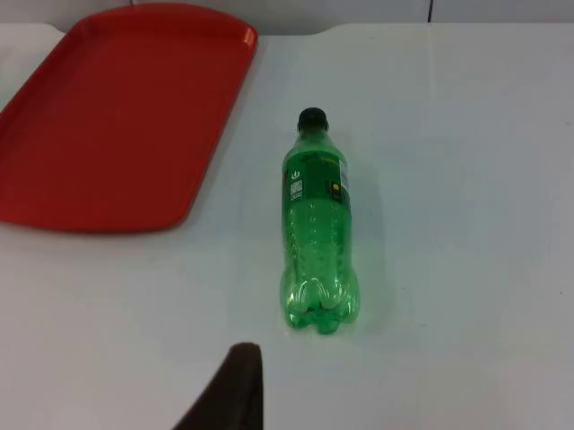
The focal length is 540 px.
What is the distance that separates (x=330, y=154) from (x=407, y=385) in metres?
0.206

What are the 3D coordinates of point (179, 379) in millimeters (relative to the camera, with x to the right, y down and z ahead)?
(-81, 114, 420)

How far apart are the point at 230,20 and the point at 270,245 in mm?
361

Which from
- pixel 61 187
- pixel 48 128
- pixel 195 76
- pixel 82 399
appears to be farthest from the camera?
pixel 195 76

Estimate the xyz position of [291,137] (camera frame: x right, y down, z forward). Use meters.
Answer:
(0.006, -0.101, 0.592)

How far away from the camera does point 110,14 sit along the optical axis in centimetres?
74.0

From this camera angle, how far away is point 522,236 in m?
0.486

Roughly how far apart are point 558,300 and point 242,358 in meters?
0.406

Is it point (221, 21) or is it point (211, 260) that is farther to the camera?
point (221, 21)

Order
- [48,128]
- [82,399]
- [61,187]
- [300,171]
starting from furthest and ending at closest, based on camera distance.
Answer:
[48,128] → [61,187] → [300,171] → [82,399]

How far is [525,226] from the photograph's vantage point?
49.3 centimetres

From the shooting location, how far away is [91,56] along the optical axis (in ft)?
2.343

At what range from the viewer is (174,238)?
1.677 ft

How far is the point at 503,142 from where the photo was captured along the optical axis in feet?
1.848

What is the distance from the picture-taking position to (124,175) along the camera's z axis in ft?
1.860

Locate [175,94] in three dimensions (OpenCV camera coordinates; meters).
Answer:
(-0.131, -0.162, 0.651)

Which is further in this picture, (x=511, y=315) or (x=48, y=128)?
(x=48, y=128)

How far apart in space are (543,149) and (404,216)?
6.64 inches

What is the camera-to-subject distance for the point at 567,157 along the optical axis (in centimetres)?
54.4

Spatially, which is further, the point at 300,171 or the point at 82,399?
the point at 300,171

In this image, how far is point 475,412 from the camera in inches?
15.31

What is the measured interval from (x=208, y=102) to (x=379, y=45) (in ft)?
0.758

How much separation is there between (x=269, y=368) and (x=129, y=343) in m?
0.116
